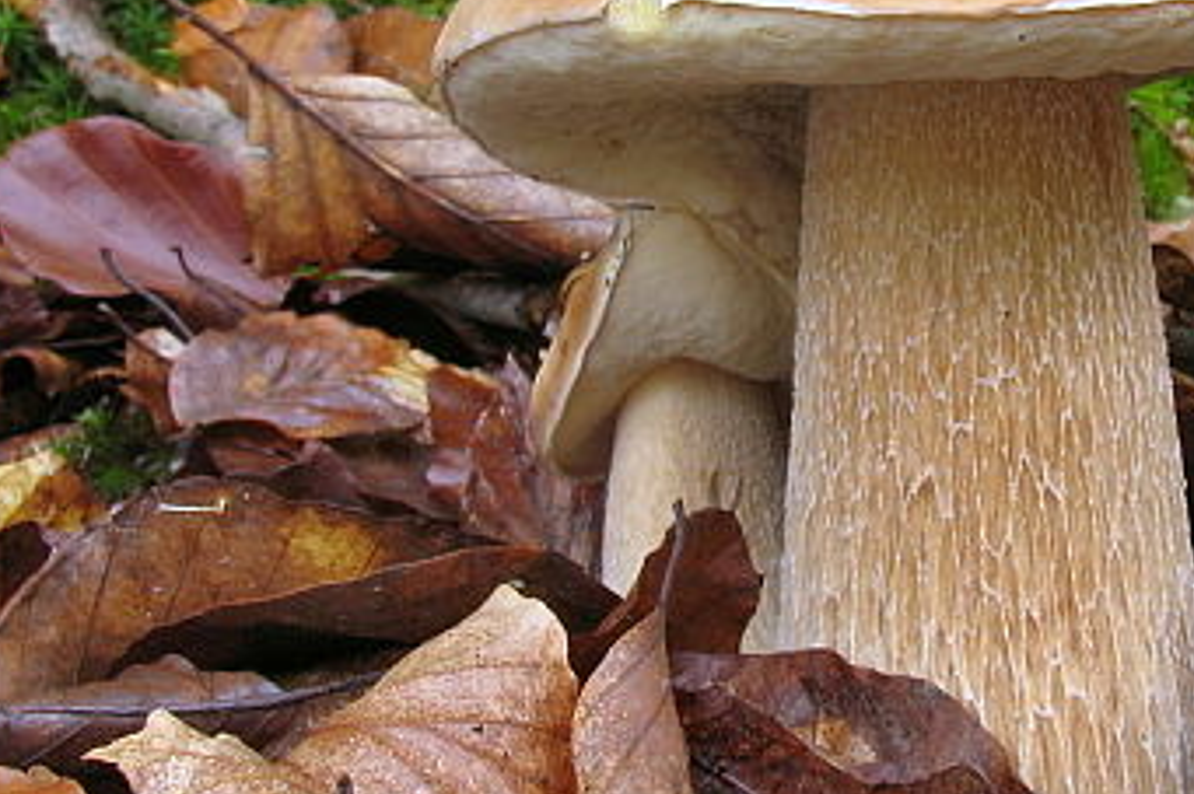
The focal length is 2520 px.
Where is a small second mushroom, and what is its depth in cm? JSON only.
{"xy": [670, 386], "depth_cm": 39.3}
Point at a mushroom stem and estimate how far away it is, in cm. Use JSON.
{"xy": [999, 438], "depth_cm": 33.1}
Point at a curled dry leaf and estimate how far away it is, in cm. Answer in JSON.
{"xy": [71, 722], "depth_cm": 31.4}
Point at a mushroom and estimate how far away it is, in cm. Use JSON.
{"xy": [968, 148], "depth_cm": 32.6}
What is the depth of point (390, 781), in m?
0.296
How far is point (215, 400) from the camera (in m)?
0.420
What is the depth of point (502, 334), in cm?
47.9
